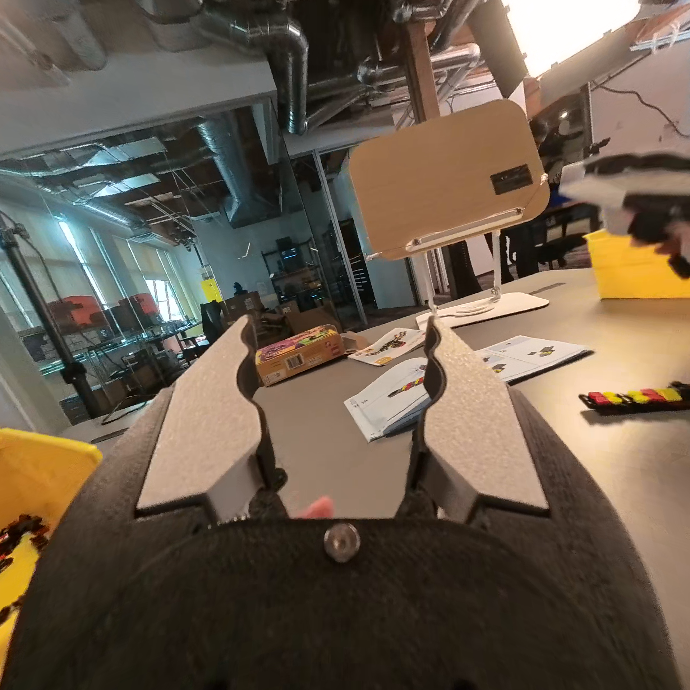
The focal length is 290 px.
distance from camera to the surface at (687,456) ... 17 cm
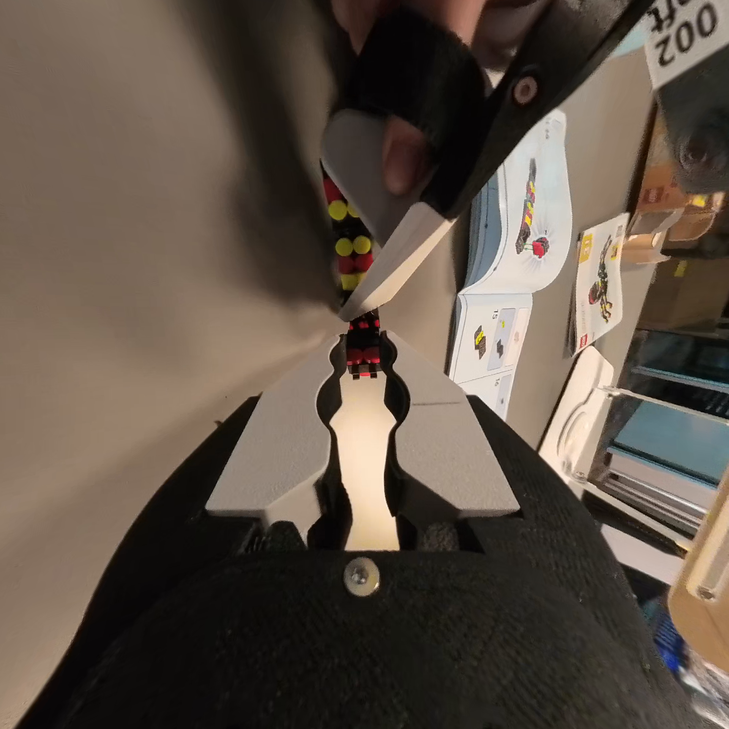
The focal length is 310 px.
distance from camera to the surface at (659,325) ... 213 cm
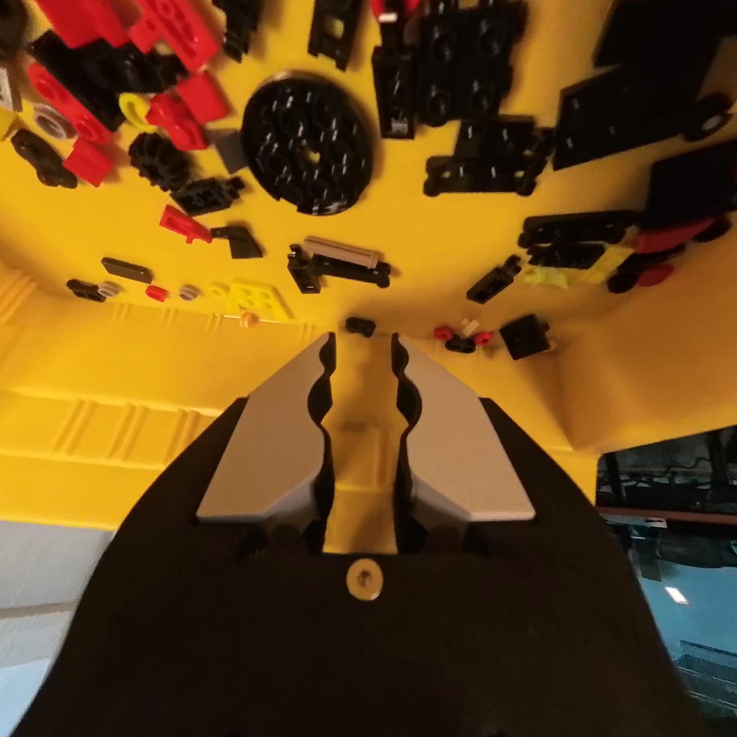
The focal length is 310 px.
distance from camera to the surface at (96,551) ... 182 cm
